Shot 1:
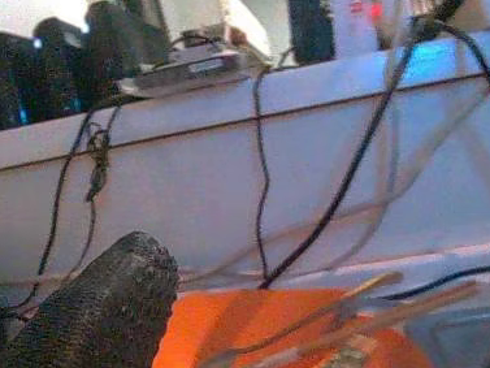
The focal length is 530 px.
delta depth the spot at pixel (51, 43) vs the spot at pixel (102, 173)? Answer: 11.0 cm
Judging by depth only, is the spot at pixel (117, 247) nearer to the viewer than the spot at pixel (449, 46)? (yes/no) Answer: yes
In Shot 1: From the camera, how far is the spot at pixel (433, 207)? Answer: 48.0 cm
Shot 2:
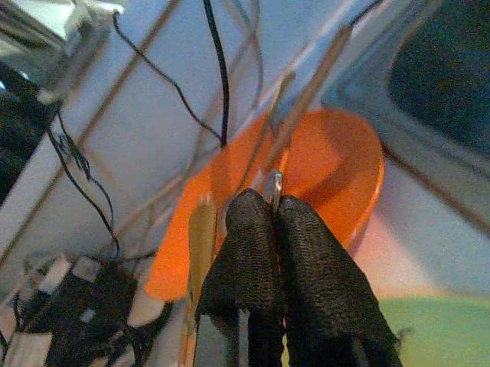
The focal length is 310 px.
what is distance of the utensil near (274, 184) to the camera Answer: 10.0 cm
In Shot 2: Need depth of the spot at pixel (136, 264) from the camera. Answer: 51.6 cm
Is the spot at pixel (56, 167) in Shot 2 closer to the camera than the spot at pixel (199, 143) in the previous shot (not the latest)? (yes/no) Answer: yes
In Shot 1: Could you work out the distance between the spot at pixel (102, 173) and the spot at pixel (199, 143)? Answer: 9.2 cm
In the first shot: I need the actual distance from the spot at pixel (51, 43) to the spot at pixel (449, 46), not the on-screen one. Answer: 40.7 cm
